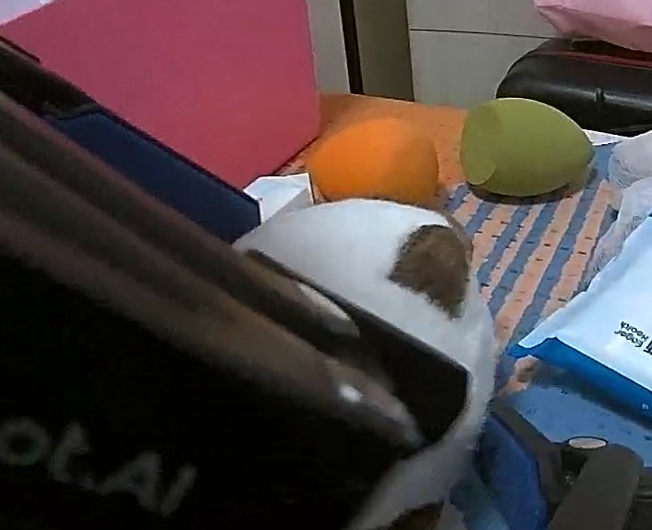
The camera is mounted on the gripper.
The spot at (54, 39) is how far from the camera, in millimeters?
approx. 186 millimeters
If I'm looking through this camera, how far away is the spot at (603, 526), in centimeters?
approx. 7.4 centimeters
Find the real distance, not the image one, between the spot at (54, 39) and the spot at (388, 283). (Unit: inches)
approx. 5.1 inches
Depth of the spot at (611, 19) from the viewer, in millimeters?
approx. 703 millimeters
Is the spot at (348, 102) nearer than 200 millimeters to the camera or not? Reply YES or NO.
NO
